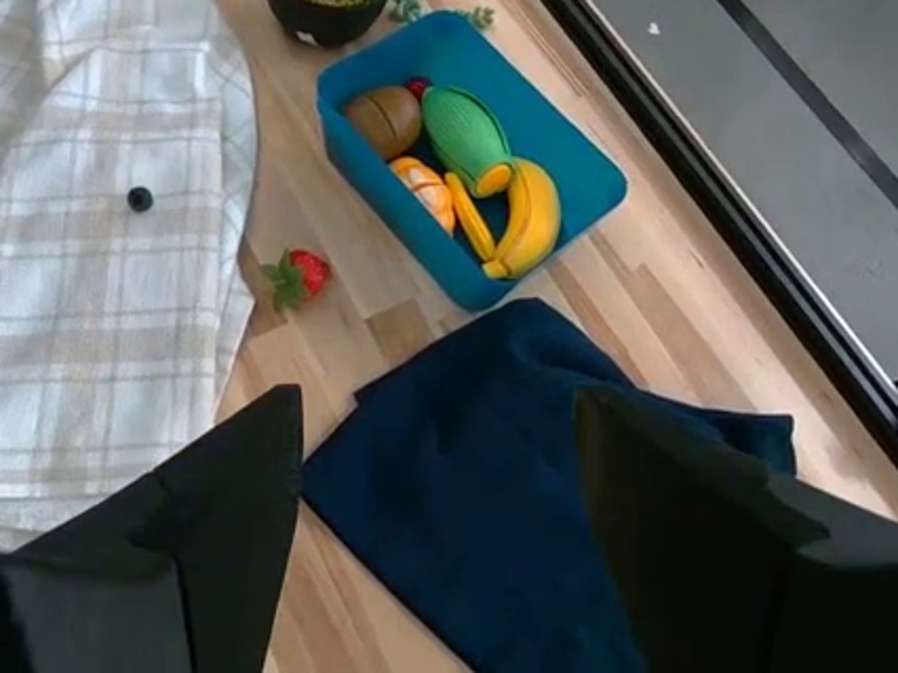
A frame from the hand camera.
A guess about which side of the red strawberry near x=300, y=273 the yellow banana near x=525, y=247 is on turned out incorrect. Which side was guessed, right or left? -> left
To help a person at the camera spot the red strawberry near x=300, y=273, should I tell them it's right or left of the yellow banana? -> left
